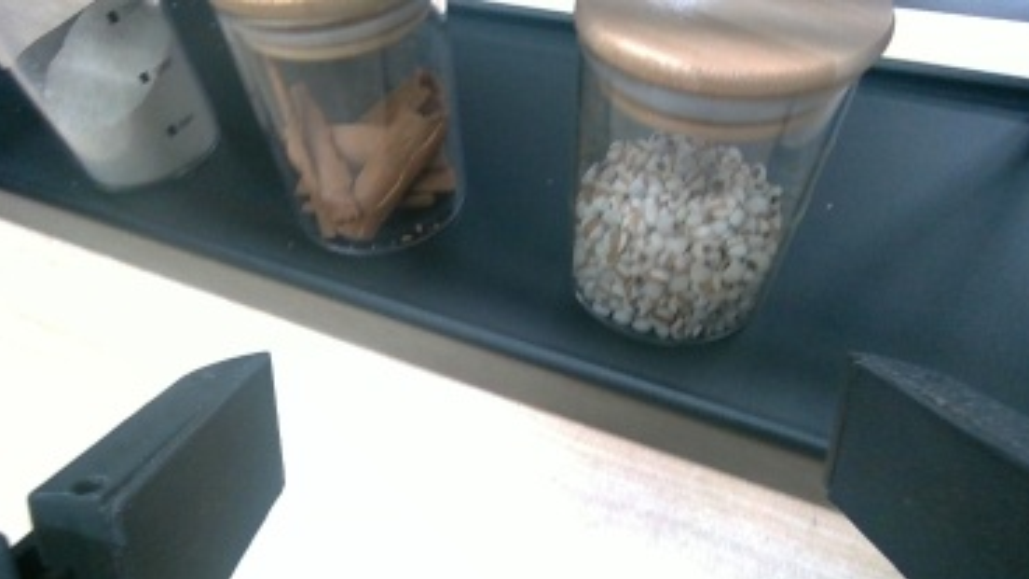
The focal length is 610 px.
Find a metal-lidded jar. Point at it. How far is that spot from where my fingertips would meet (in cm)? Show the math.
Where the fingertips would meet: at (548, 371), depth ≈ 11.2 cm
Metal-lidded jar: at (342, 60), depth ≈ 15.5 cm
Ahead = object depth - fingertip depth = 15.5 - 11.2 = 4.3 cm
Right of the fingertips ≈ -4.9 cm
Down from the fingertips ≈ -7.7 cm
Straight-line distance = sqrt(ahead^2 + right^2 + down^2) = sqrt(4.3^2 + (-4.9)^2 + (-7.7)^2) = 10.1 cm
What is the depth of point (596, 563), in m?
0.152
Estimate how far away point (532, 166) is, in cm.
23.3
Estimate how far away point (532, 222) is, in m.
0.214
